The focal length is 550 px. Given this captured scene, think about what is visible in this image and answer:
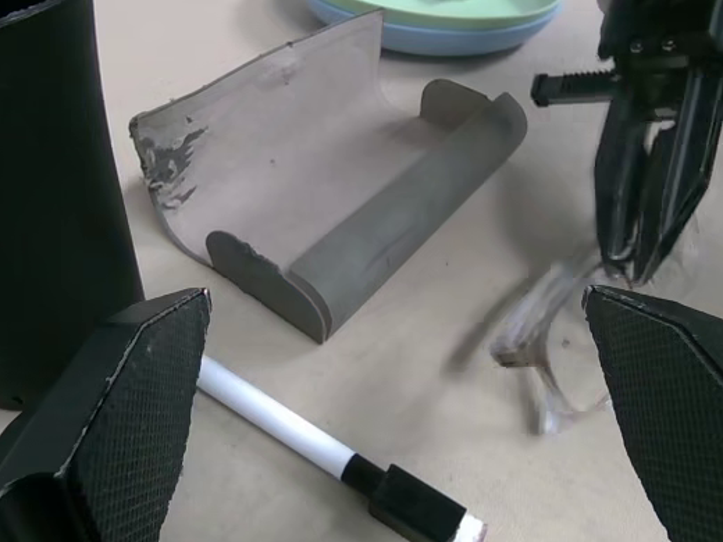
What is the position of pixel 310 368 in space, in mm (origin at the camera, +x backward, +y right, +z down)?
(-190, -18, 34)

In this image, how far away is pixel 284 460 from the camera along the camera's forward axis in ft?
0.545

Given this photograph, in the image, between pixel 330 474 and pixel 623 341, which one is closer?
pixel 623 341

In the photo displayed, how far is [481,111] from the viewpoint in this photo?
250mm

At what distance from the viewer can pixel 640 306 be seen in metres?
0.086

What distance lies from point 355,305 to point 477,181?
9.0 cm

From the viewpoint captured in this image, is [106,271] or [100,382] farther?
[106,271]

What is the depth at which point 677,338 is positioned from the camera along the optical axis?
2.96 inches

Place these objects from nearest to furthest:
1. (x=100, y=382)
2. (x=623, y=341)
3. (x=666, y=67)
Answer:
1. (x=100, y=382)
2. (x=623, y=341)
3. (x=666, y=67)

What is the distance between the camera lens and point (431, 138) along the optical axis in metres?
0.287

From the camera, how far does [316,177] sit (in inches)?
9.99

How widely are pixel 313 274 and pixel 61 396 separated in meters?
0.118

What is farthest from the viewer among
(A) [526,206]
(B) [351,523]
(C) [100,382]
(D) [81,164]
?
(A) [526,206]

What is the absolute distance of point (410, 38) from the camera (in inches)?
12.98

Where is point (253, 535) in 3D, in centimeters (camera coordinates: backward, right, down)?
(-15.3, -3.0, 7.3)

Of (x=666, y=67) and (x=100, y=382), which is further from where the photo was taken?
(x=666, y=67)

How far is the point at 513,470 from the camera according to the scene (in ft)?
0.559

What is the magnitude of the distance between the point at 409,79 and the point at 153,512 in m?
0.306

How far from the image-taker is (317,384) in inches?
7.34

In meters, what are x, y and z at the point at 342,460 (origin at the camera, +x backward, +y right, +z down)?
(-0.154, -0.005, 0.053)

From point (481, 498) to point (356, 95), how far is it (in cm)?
21.1

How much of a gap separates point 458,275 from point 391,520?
0.105 metres

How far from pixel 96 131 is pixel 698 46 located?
181 mm
